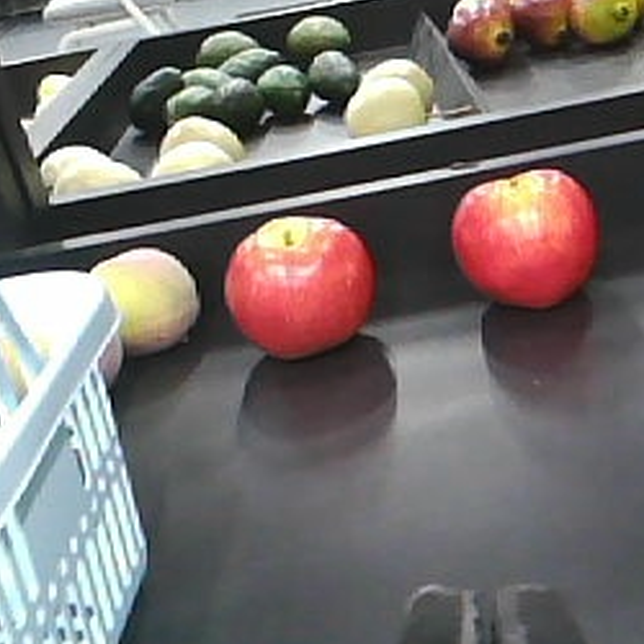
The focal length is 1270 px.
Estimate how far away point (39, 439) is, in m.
0.472
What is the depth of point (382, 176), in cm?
104.4
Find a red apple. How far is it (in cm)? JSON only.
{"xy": [302, 274], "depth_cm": 81.5}
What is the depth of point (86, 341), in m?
0.544
